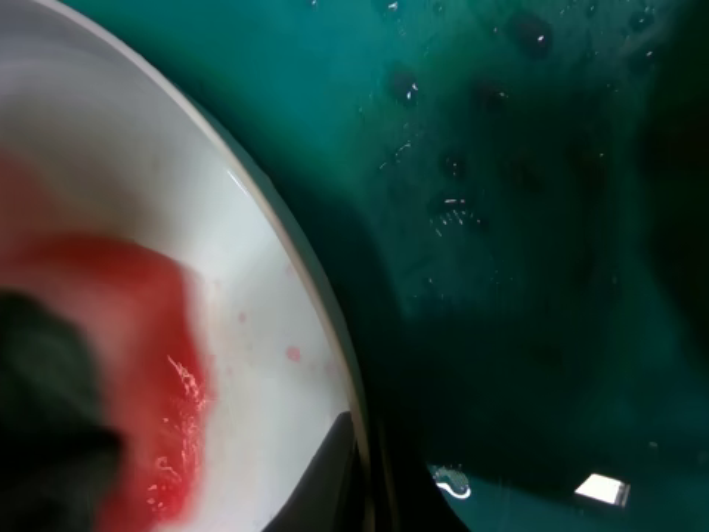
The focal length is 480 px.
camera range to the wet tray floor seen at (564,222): 0.08 m
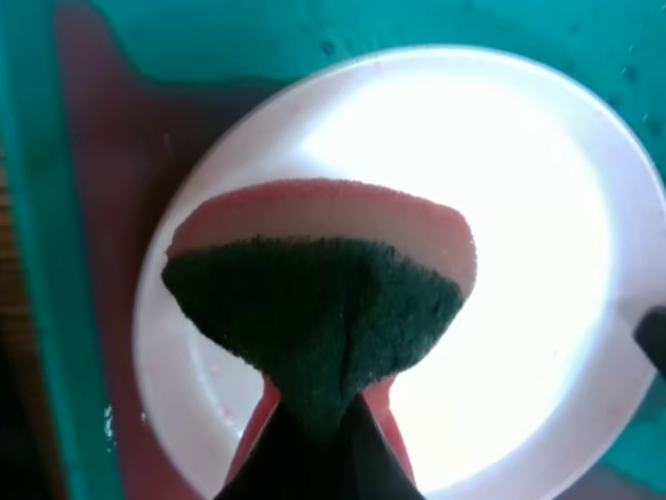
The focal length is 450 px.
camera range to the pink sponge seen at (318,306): 0.09 m
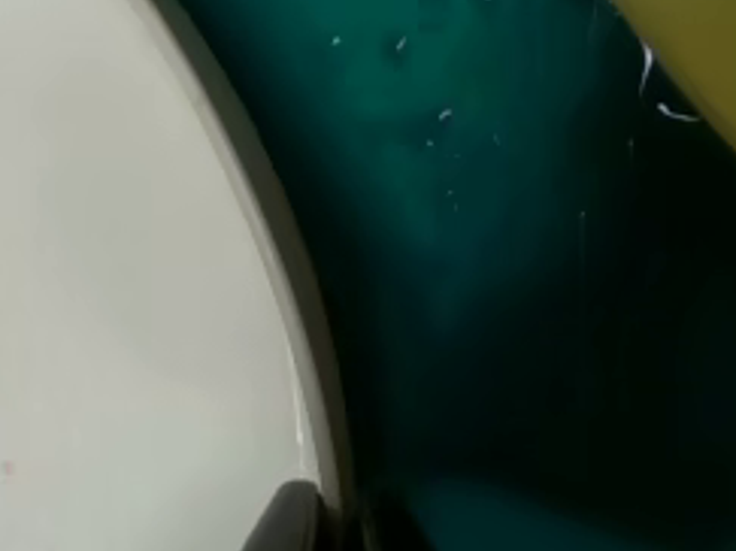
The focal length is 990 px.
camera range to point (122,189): 0.12 m
